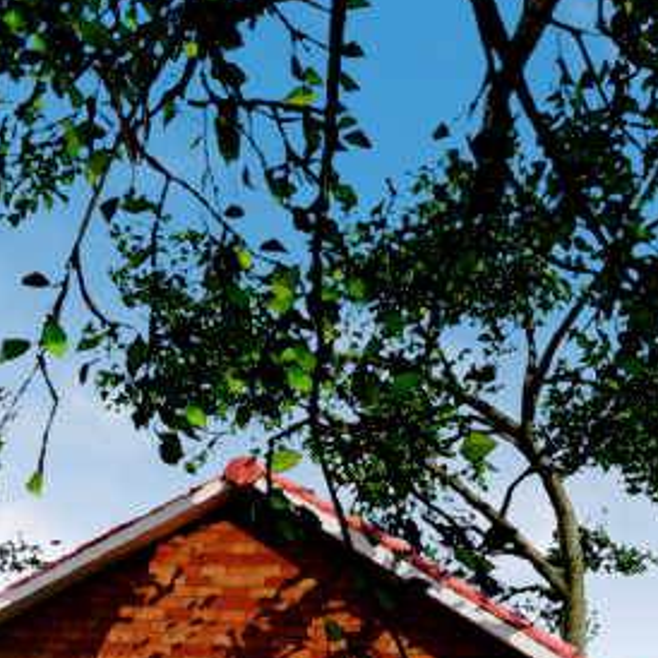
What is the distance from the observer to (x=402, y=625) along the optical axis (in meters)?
7.27

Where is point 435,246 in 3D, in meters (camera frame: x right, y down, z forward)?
(2.35, -1.64, 16.77)

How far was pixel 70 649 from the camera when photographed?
8.20 metres

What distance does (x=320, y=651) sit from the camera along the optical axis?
7.37 meters

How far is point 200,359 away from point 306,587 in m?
5.42

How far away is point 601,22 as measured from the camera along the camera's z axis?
13.3 ft

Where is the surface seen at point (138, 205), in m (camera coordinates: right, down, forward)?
(-0.63, -0.39, 2.71)

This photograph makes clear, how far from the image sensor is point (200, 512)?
8591 mm

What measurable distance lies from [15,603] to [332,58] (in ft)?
26.6

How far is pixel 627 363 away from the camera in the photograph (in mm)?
3238

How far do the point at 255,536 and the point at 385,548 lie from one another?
1449 millimetres

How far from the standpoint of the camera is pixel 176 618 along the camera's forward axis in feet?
26.4

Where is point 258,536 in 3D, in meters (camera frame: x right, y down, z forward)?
(-0.76, 2.34, 8.32)

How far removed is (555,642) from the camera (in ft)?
21.6

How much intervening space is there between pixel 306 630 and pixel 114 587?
7.80 ft

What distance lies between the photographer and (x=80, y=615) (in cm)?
841
